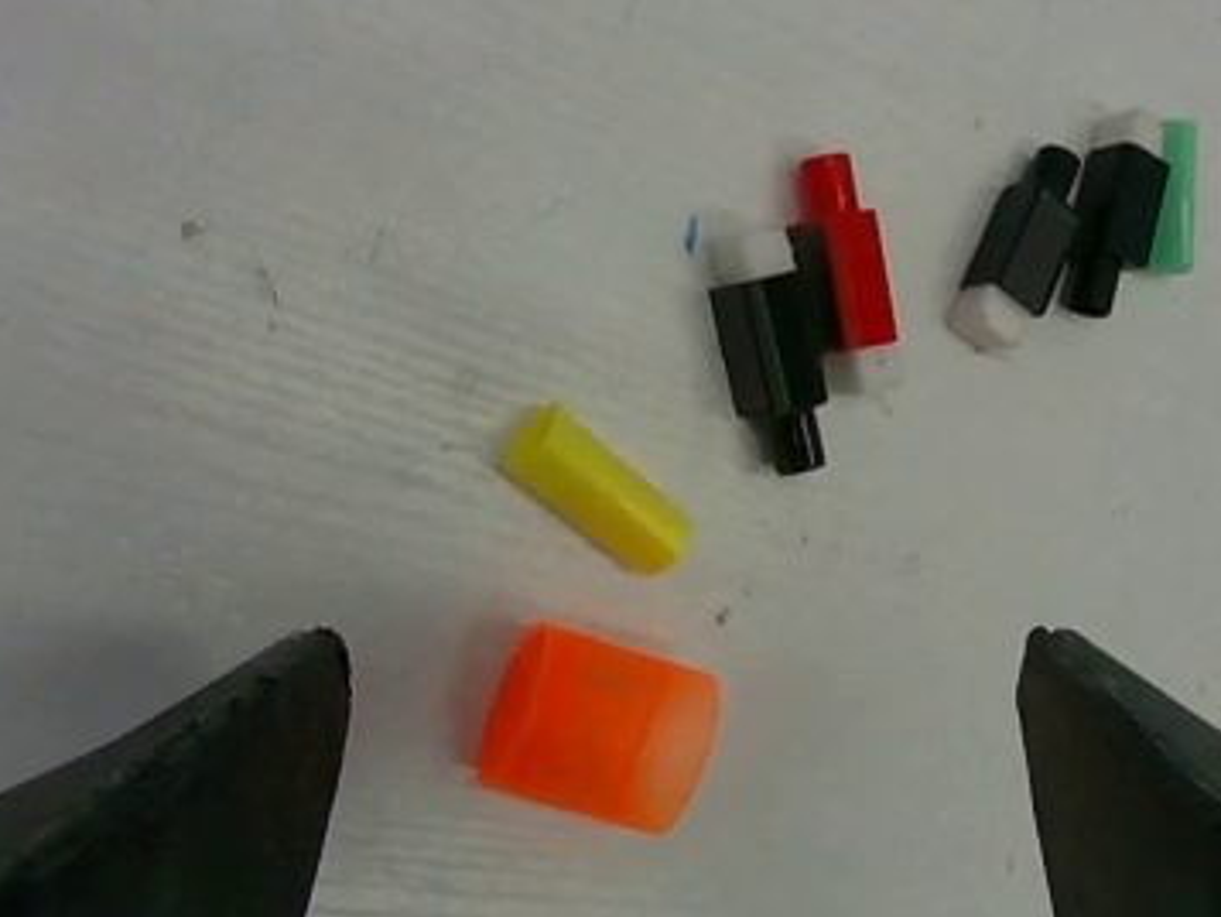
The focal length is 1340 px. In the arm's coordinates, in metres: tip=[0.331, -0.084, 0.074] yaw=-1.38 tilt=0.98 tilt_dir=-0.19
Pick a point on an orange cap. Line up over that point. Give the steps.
Orange cap: at (600, 727)
Spot straight below the gripper: (513, 610)
Error right in the picture ≈ 0.009 m
Error up in the picture ≈ -0.016 m
Picture right, in the arm's axes = (cos(yaw), sin(yaw)) = (cos(-1.38), sin(-1.38)) = (0.190, -0.982)
Picture up, in the arm's axes = (-sin(yaw), cos(yaw)) = (0.982, 0.190)
Move = error right * picture right + error up * picture up = 0.009 * (0.190, -0.982) + (-0.016) * (0.982, 0.190) = (-0.014, -0.012) m
New position = tip + move = (0.331, -0.084) + (-0.014, -0.012) = (0.317, -0.096) m
Distance to move = sqrt((-0.014)^2 + (-0.012)^2) = 0.018 m
Lined up already (within 0.02 m)? 0.018 < 0.02, so yes
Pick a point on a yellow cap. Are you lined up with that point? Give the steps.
Yellow cap: at (562, 463)
Spot straight below the gripper: (513, 610)
Error right in the picture ≈ 0.004 m
Error up in the picture ≈ 0.023 m
Picture right, in the arm's axes = (cos(yaw), sin(yaw)) = (cos(-1.38), sin(-1.38)) = (0.190, -0.982)
Picture up, in the arm's axes = (-sin(yaw), cos(yaw)) = (0.982, 0.190)
Move = error right * picture right + error up * picture up = 0.004 * (0.190, -0.982) + 0.023 * (0.982, 0.190) = (0.023, 0.000) m
New position = tip + move = (0.331, -0.084) + (0.023, 0.000) = (0.354, -0.084) m
Distance to move = sqrt(0.023^2 + 0.000^2) = 0.023 m
Lined up (within 0.02 m)? 0.023 >= 0.02, so no
